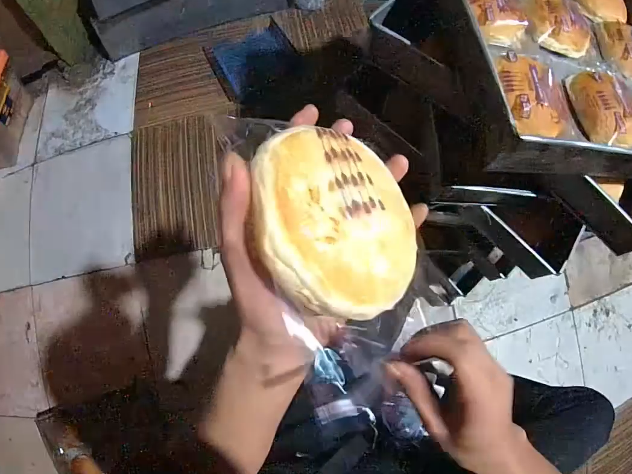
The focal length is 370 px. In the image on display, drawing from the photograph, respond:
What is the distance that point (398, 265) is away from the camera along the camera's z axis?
0.669ft

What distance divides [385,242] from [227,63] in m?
1.057

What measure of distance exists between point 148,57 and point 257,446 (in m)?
1.225

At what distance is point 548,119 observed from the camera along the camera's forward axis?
27.5 centimetres

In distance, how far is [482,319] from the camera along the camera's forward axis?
0.893 meters

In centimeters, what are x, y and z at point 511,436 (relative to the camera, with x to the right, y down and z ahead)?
(14.0, 14.6, 21.3)

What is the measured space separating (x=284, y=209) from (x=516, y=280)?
96.0 cm

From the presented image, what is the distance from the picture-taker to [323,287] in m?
0.171

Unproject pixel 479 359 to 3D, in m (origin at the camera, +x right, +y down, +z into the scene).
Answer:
(0.095, 0.071, 0.192)

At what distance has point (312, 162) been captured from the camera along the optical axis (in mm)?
195

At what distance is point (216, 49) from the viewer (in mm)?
1065

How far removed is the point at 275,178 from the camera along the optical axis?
6.83 inches

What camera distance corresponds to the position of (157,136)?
38.40 inches

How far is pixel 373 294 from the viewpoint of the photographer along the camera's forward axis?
185 millimetres

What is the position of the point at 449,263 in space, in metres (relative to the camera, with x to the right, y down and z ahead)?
(0.279, 0.056, 0.741)

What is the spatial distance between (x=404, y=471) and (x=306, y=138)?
0.383m

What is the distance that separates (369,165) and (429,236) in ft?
1.870

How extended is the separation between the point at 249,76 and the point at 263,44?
0.445 feet
